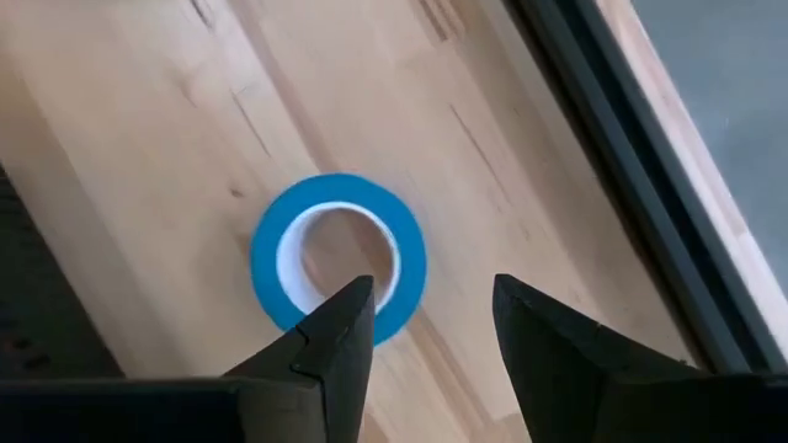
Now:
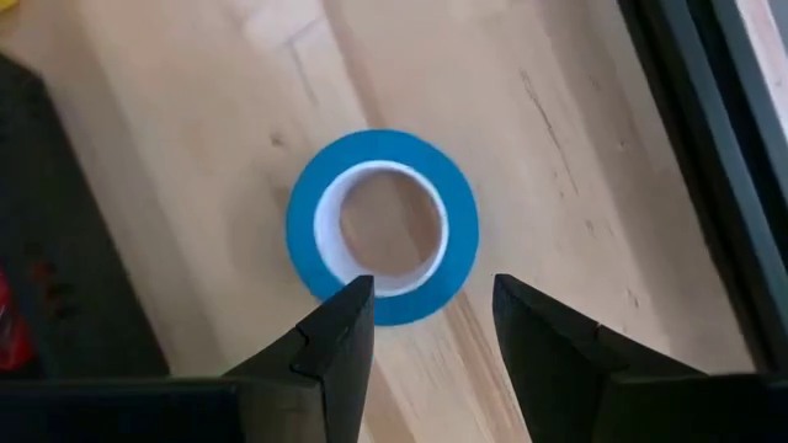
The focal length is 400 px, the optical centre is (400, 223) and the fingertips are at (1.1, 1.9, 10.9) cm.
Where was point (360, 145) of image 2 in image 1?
[313, 189]
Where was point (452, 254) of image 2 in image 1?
[406, 276]
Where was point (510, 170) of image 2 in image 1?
[450, 194]
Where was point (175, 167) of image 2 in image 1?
[138, 226]
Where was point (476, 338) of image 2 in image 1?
[439, 348]
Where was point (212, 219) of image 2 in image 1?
[178, 269]
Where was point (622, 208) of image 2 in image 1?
[552, 215]
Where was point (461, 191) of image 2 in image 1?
[406, 220]
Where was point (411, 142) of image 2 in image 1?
[359, 182]
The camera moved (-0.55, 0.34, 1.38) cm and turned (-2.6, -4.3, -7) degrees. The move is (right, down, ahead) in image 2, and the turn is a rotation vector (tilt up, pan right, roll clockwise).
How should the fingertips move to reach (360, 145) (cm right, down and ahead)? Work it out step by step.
Same point in image 1: (313, 189)
Lens distortion: small
Without the rotation = (313, 189) rotated by (2.6, 4.3, 7) degrees = (349, 163)
Disparity in y = 163 - 145 = 18 px
Pixels from centre = 163 - 223 = -60 px
Depth = (focal length * move down - pixels from centre * move ahead) / disparity = (400 * 0.34 - (-60) * 1.38) / 18 = (136 - (-82.8)) / 18 = 218.8 / 18 = 12.2 cm
Right of the camera = (x - centre x) * depth / focal length = (360 - 400) * 12.2 / 400 = -1.2 cm
Down from the camera = (y - centre y) * depth / focal length = (145 - 223) * 12.2 / 400 = -2.4 cm
Offset = (right, down, depth) - fingertips = (-1.2, -2.4, 12.2) - (1.1, 1.9, 10.9) = (-2.3, -4.3, 1.3) cm
If I closed now, would that point be between the fingertips? no
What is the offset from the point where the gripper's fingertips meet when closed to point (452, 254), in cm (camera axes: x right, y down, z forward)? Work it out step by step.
Same point in image 1: (406, 276)
Lens distortion: small
Without the rotation = (406, 276) rotated by (2.6, 4.3, 7) degrees = (431, 260)
Disparity in x = 431 - 452 = -21 px
Pixels from centre = 431 - 400 = 31 px
Depth = (focal length * move right - pixels from centre * move ahead) / disparity = (400 * (-0.55) - 31 * 1.38) / (-21) = (-220 - 42.78) / (-21) = -262.78 / (-21) = 12.5 cm
Right of the camera = (x - centre x) * depth / focal length = (452 - 400) * 12.5 / 400 = 1.6 cm
Down from the camera = (y - centre y) * depth / focal length = (254 - 223) * 12.5 / 400 = 1.0 cm
Offset = (right, down, depth) - fingertips = (1.6, 1.0, 12.5) - (1.1, 1.9, 10.9) = (0.5, -0.9, 1.6) cm
If I closed now, would that point be between the fingertips? no
